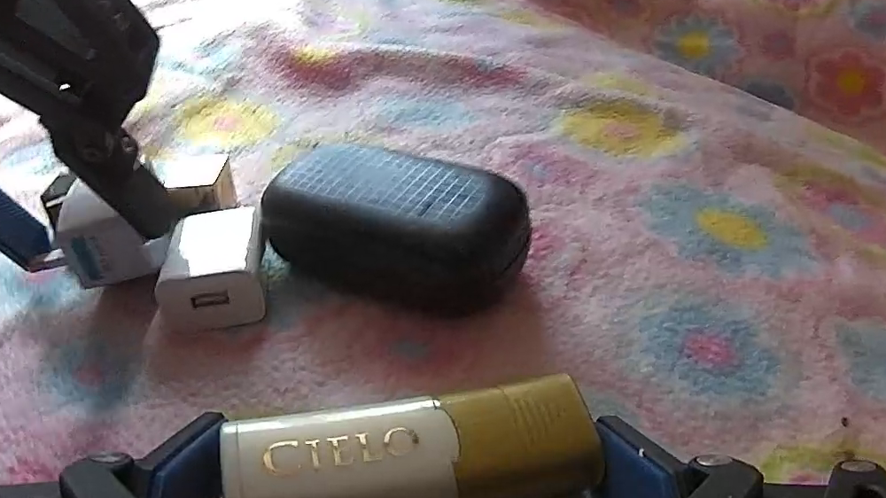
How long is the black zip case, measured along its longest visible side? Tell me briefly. around 8.2 centimetres
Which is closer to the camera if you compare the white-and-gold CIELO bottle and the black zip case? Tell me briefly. The white-and-gold CIELO bottle.
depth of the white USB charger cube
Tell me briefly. I'd estimate 18.2 centimetres.
